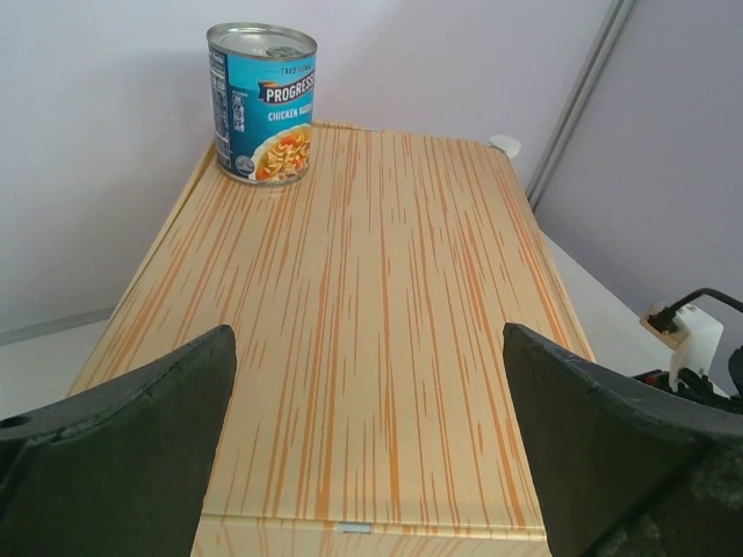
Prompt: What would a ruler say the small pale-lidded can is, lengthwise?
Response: Roughly 5.1 inches.

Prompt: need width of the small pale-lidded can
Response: Roughly 3.2 inches.

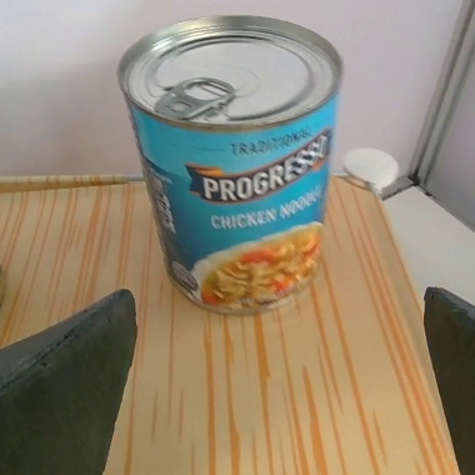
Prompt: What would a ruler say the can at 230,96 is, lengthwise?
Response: Roughly 5.2 inches.

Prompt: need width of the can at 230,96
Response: Roughly 3.0 inches.

